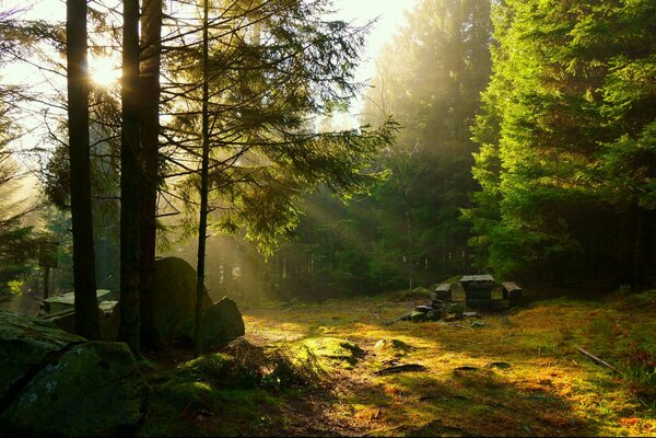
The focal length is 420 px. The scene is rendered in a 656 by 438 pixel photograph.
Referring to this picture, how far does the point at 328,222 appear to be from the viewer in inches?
1315

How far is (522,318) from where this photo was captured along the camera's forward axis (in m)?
11.8

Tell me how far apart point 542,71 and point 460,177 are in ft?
40.2

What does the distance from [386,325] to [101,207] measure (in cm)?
882

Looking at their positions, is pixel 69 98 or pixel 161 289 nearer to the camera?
pixel 69 98

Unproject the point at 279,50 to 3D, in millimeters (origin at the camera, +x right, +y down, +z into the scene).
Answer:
(-923, -3184, 7887)

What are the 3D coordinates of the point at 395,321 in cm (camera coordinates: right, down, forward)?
(226, 344, 1397)

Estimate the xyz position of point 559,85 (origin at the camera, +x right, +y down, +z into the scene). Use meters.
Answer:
(8.00, -4.60, 14.38)

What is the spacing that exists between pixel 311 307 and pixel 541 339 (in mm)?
16999

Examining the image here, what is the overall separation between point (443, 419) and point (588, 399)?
2.27 m

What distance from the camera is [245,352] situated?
21.2 feet

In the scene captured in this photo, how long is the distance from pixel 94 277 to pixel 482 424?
558 cm

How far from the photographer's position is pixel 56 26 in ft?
22.8

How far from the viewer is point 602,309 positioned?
35.9 ft

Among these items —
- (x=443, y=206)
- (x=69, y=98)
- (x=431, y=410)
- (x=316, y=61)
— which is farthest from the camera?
(x=443, y=206)

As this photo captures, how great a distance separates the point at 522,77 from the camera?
14.6 metres

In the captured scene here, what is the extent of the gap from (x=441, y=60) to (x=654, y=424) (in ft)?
88.3

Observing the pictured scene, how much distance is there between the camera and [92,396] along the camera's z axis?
3.64 metres

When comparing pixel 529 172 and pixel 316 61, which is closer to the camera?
pixel 316 61

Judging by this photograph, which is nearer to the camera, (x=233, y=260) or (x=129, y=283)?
(x=129, y=283)

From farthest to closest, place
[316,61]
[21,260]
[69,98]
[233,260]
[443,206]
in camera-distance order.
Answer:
[233,260], [443,206], [21,260], [316,61], [69,98]

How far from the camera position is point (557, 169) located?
12602 mm

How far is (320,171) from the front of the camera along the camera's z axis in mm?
8727
